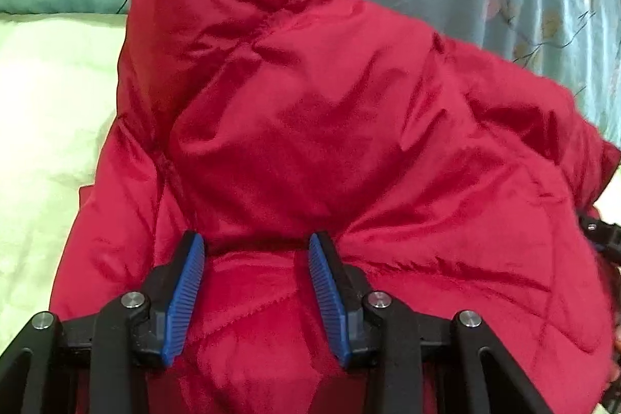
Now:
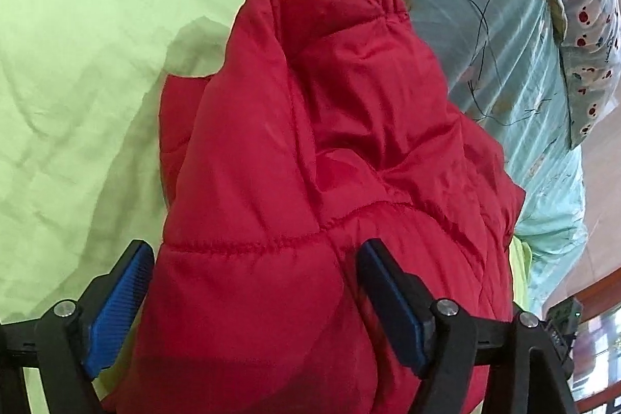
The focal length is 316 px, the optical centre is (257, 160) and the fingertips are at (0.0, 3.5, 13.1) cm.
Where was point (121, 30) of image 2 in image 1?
[45, 148]
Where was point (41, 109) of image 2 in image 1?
out of view
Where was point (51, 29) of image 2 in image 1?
out of view
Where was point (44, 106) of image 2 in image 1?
out of view
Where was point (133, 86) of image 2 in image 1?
[63, 202]
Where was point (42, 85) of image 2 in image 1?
out of view
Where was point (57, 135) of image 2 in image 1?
[10, 270]
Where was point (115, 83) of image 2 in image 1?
[48, 205]
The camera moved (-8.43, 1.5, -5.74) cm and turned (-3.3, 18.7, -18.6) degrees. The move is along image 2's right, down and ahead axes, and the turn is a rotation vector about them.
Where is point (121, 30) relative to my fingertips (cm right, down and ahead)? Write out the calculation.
Match in image 1: (45, 148)
Lens distortion: too large to triangulate
Depth by eye ≈ 17.4 cm
Right of the camera ≈ -8.5 cm
Down from the camera ≈ -8.2 cm
Offset = (right, down, depth) − fingertips = (-8.5, -8.2, 17.4) − (0.0, 3.5, 13.1) = (-8.5, -11.7, 4.3) cm
Between the fingers? no
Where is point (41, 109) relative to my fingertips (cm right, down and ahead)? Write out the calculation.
Match in image 1: out of view, so can't triangulate
Depth by eye ≈ 13.1 cm
Right of the camera ≈ -10.9 cm
Down from the camera ≈ -2.6 cm
Offset = (right, down, depth) − fingertips = (-10.9, -2.6, 13.1) − (0.0, 3.5, 13.1) = (-10.9, -6.1, 0.0) cm
Between the fingers? no
